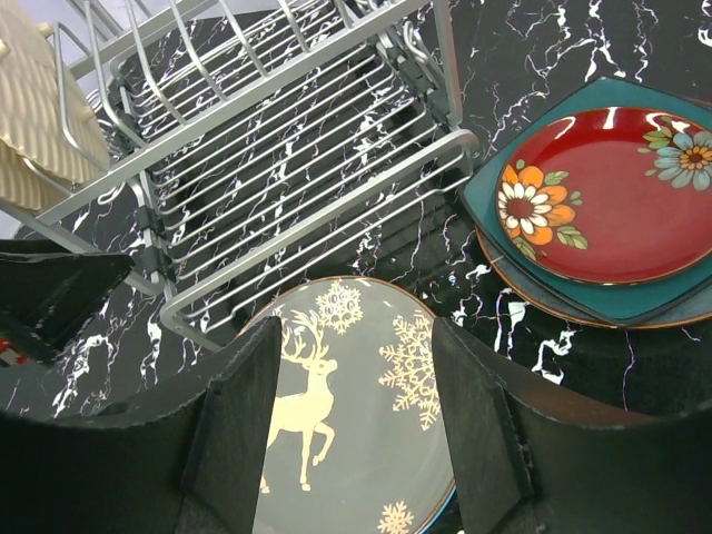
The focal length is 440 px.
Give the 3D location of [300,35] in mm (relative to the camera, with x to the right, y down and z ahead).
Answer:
(-35, -138, 253)

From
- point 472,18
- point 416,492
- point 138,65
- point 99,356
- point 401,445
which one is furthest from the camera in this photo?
point 138,65

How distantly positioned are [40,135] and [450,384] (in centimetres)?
25.9

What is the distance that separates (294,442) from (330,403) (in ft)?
0.134

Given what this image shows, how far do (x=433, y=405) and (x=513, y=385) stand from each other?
9.36 inches

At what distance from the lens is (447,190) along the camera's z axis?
0.432m

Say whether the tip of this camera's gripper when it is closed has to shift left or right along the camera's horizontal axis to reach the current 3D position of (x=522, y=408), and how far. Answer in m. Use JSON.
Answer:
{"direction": "right", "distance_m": 0.029}

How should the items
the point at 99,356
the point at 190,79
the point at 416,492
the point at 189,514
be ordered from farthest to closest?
the point at 190,79
the point at 99,356
the point at 416,492
the point at 189,514

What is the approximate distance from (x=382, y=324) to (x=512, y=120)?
26.1cm

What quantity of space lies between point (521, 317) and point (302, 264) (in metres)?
0.216

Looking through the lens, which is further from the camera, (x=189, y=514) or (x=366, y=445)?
(x=366, y=445)

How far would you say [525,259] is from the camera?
12.83 inches

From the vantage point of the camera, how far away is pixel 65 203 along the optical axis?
0.276 metres

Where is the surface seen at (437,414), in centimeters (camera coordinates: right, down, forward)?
(5.5, 10.1, 30.8)

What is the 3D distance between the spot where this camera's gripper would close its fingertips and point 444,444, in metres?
0.187

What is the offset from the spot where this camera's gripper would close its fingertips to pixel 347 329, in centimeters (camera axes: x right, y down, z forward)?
(-0.9, 2.9, 21.4)

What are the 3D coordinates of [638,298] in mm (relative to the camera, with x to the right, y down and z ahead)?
(181, 18, 282)

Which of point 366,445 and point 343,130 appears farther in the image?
point 343,130

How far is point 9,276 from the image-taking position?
23.5 centimetres

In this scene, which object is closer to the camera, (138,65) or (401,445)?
(401,445)

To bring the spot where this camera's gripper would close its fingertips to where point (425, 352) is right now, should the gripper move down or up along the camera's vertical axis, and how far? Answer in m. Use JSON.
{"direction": "down", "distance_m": 0.041}

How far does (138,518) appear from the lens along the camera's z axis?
60 mm

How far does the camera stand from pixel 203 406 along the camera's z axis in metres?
0.078

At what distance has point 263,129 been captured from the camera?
55.8cm

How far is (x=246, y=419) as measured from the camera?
4.17 inches

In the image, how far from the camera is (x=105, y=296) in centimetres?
28.6

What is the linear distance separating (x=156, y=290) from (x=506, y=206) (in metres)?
0.301
